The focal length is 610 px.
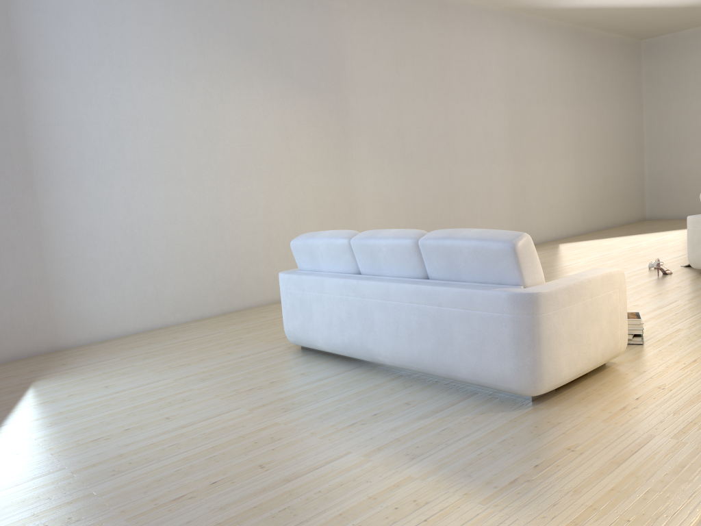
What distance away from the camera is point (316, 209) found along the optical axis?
679cm

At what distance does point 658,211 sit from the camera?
1232 cm

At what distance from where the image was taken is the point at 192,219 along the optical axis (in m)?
5.80

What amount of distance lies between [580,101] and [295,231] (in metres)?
6.58

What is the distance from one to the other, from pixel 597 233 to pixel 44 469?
9.84 meters

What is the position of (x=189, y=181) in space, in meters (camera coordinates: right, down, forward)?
(-1.53, -0.78, 5.77)

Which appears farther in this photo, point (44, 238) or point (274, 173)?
point (274, 173)

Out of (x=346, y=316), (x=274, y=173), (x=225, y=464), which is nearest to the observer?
(x=225, y=464)

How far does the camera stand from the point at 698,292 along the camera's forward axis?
518 centimetres

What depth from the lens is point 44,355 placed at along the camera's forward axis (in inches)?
193

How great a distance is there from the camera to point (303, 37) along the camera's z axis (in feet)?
21.6

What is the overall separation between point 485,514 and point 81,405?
8.33 feet

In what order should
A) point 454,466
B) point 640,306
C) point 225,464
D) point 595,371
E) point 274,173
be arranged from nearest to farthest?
1. point 454,466
2. point 225,464
3. point 595,371
4. point 640,306
5. point 274,173

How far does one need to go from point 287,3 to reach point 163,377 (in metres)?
4.31

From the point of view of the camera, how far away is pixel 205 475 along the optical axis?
250cm

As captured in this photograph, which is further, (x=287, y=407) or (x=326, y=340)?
(x=326, y=340)

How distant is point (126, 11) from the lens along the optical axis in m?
5.32

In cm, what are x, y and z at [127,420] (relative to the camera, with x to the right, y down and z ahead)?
(-119, 84, 323)

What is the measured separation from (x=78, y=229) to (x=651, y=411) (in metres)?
4.45

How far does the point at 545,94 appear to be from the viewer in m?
9.83

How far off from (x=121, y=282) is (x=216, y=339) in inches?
43.6

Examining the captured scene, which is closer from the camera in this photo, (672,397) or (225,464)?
(225,464)

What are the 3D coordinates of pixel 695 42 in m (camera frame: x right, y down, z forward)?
(6.48, -4.13, 11.40)
